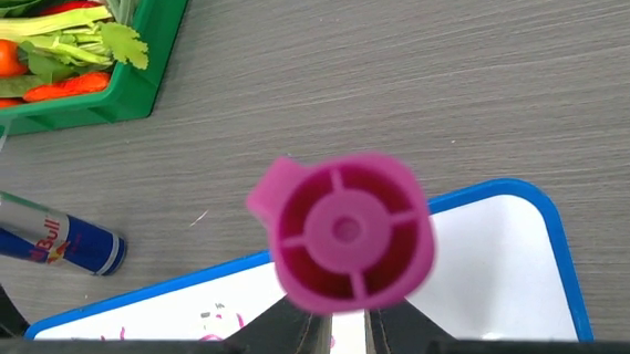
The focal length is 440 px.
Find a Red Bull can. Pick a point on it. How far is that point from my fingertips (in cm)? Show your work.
Where the fingertips would meet: pixel (347, 272), depth ≈ 14.9 cm
Red Bull can: pixel (38, 233), depth ≈ 37.4 cm
Forward = object depth - fingertip depth = 37.4 - 14.9 = 22.5 cm
Right of the fingertips ≈ -27.4 cm
Down from the fingertips ≈ -0.6 cm
Distance = √(forward² + right² + down²) = √(22.5² + (-27.4)² + (-0.6)²) = 35.5 cm
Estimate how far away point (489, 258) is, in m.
0.173
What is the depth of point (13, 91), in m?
0.561
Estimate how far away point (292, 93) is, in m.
0.430
